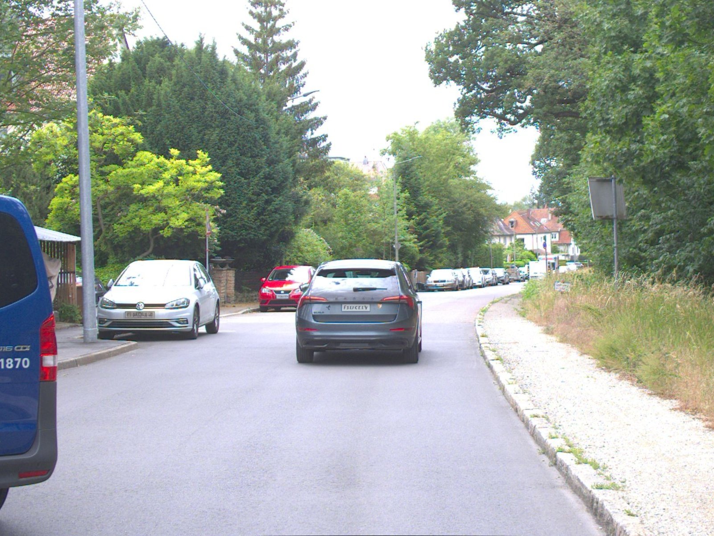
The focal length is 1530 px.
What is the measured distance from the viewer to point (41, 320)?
7645 mm

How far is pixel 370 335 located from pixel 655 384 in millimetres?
6215

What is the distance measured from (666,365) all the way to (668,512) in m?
6.56

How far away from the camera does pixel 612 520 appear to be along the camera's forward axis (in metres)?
8.52

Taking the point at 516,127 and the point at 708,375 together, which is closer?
the point at 708,375

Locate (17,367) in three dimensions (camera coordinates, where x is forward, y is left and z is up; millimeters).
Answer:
(7579, 1677, -490)

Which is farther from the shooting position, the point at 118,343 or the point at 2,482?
the point at 118,343

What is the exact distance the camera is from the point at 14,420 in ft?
24.8

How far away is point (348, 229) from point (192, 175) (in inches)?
966

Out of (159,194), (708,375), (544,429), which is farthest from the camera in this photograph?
(159,194)

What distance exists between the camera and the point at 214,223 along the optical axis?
46756 mm

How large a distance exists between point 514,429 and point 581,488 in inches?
141

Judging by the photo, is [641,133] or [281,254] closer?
[641,133]

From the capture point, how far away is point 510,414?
1469 centimetres

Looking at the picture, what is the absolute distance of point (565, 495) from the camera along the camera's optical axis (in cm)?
989

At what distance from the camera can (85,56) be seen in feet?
87.2

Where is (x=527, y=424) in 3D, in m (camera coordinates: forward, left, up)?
(13.86, -1.55, -1.41)

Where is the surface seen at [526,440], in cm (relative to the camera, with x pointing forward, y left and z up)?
(1280, -142, -143)

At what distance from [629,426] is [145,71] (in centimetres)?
4251

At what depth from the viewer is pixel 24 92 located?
89.4 feet

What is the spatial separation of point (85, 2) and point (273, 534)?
19.9m

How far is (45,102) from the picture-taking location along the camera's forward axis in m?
27.5

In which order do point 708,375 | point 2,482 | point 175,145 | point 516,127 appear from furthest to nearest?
1. point 516,127
2. point 175,145
3. point 708,375
4. point 2,482
